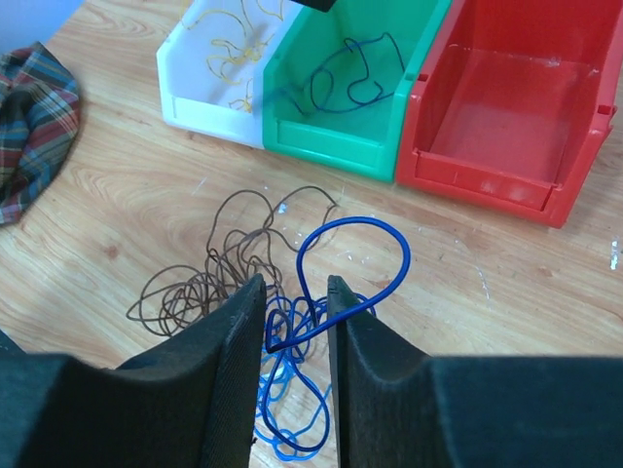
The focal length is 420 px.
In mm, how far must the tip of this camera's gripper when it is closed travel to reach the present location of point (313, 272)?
190

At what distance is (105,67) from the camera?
53.2cm

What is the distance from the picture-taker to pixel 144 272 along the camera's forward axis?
15.07 inches

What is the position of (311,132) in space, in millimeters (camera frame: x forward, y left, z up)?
(340, 0, 83)

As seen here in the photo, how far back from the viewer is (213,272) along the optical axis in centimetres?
36.3

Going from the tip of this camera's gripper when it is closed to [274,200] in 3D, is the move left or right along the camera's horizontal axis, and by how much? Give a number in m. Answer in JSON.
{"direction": "left", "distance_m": 0.029}

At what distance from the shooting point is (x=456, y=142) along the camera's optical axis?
0.35 metres

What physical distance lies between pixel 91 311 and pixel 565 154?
418 millimetres

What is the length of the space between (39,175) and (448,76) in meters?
0.44

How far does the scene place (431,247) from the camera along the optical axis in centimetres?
32.1

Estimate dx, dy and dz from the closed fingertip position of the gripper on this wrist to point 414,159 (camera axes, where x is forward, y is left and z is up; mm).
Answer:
(154, -80, 73)

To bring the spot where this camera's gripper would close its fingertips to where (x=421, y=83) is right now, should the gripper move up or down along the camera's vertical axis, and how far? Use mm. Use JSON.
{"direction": "up", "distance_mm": 123}

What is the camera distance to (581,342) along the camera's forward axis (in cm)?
26.9

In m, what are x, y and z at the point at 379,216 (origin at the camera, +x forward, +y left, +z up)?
(0.344, -0.056, 0.014)

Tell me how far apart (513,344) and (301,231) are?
18.1 centimetres

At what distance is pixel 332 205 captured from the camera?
360mm

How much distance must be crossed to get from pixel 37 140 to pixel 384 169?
38.3 centimetres

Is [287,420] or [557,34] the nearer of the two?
[287,420]

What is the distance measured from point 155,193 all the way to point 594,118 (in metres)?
0.37

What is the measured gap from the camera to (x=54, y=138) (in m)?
0.46

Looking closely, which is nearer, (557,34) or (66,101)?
(557,34)

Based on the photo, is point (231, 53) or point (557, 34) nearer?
point (557, 34)

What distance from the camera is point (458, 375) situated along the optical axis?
0.110 ft

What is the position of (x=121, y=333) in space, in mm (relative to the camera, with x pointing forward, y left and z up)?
(362, 165, -86)

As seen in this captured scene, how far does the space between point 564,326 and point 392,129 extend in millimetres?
178

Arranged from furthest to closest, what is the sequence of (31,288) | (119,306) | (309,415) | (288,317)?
(31,288)
(119,306)
(288,317)
(309,415)

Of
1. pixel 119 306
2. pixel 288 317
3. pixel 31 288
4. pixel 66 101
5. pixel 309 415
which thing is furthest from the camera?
pixel 66 101
